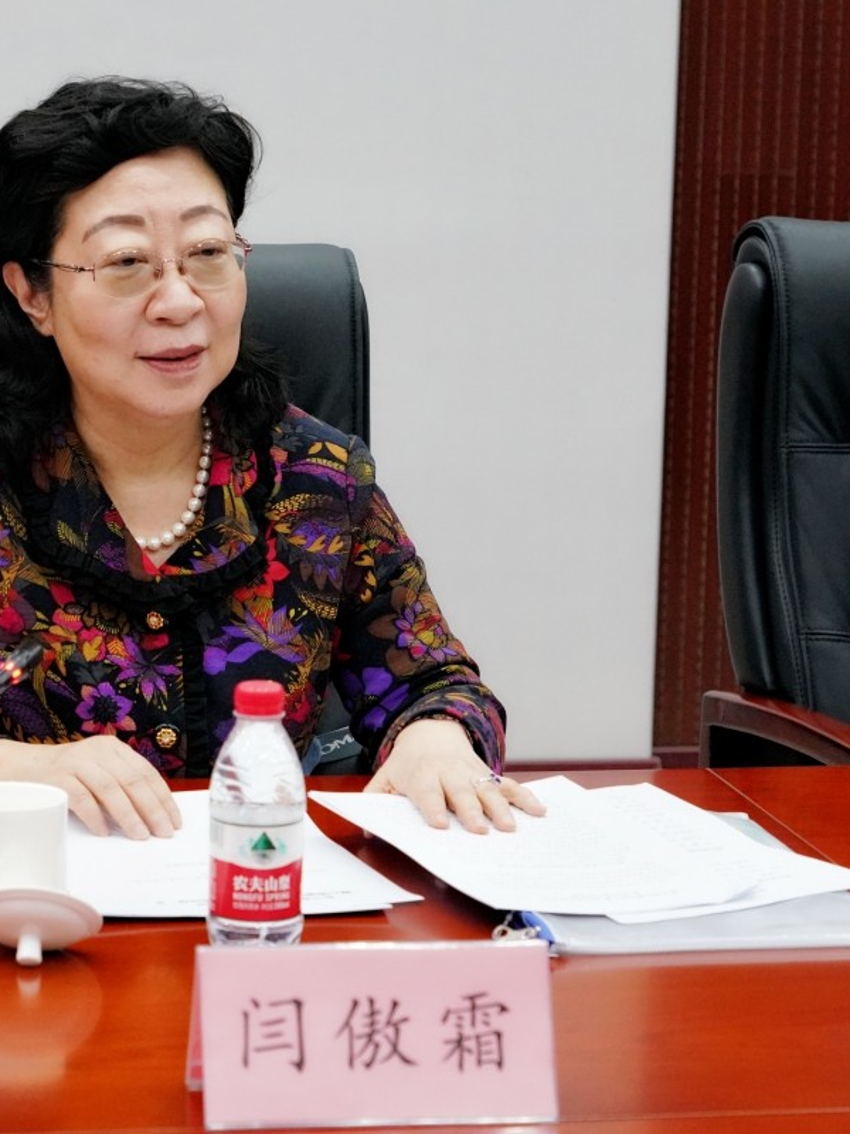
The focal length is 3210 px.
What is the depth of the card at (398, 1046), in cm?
177.0
